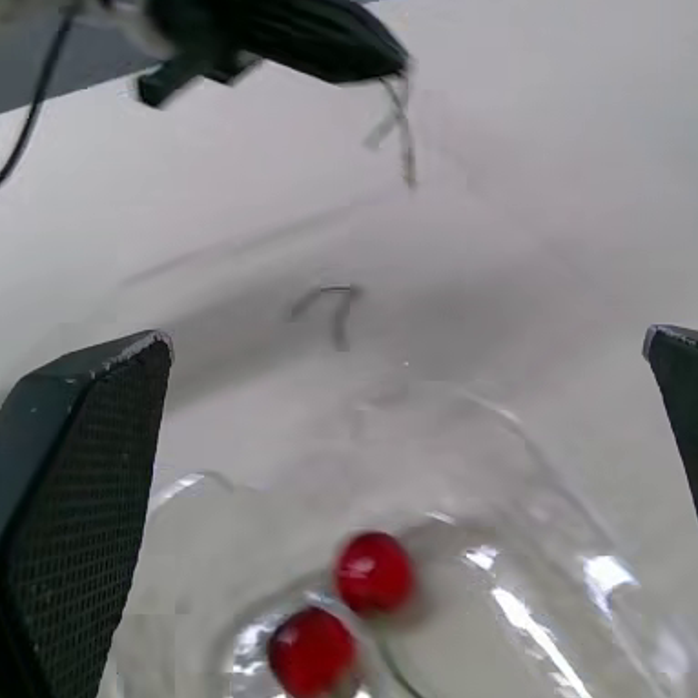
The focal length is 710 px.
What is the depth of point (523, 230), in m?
0.444
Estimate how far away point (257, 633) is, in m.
0.281
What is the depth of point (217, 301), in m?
0.435
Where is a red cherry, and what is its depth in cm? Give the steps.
Pixel: (310, 647)
Endpoints: (281, 683), (342, 622)
Apparent size = √((342 - 281)² + (683 - 622)²) = 86 px
Physical size ≈ 2.9 cm
Depth = focal length · physical size / apparent size = 710 · 2.9 / 86 = 23.9 cm
